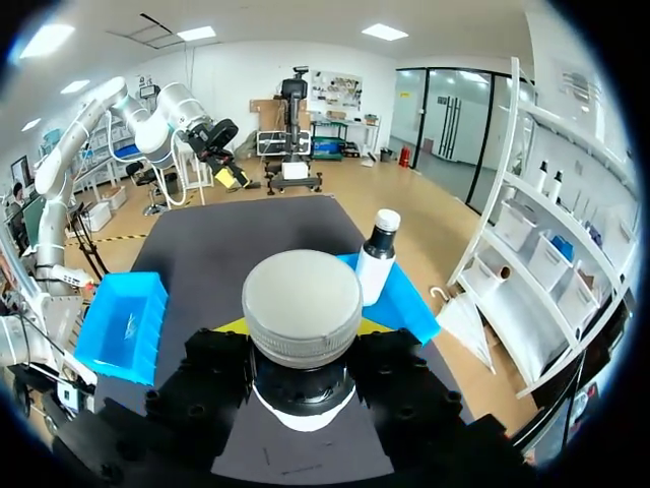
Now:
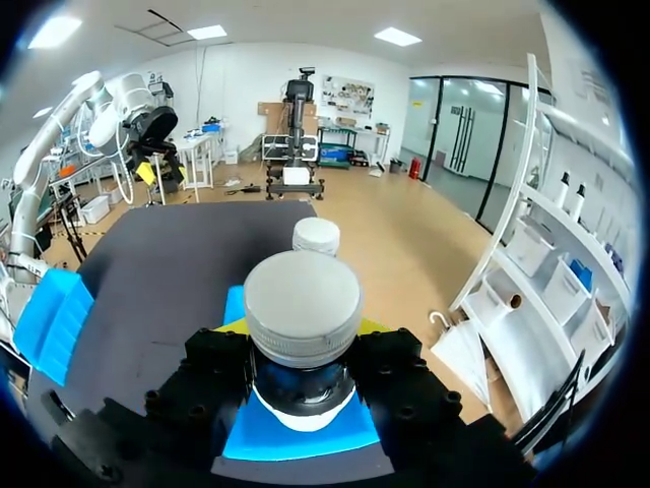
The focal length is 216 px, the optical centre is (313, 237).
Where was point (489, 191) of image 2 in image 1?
[477, 176]
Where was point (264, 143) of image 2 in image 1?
[259, 140]
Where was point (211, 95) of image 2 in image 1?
[202, 95]
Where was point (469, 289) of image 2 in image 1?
[463, 265]
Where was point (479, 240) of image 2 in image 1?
[470, 221]
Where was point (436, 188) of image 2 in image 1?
[426, 175]
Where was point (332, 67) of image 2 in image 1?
[321, 62]
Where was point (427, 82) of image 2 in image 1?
[413, 73]
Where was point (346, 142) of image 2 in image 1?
[338, 135]
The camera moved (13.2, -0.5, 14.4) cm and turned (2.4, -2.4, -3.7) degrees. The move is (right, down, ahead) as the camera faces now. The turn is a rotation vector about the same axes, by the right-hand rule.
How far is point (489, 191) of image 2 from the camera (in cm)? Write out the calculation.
Same point in image 1: (477, 176)
Lens distortion: too large to triangulate
Depth ≈ 233.1 cm
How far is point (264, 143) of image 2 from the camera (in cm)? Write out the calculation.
Same point in image 1: (259, 140)
Lens distortion: too large to triangulate
Depth ≈ 325.2 cm
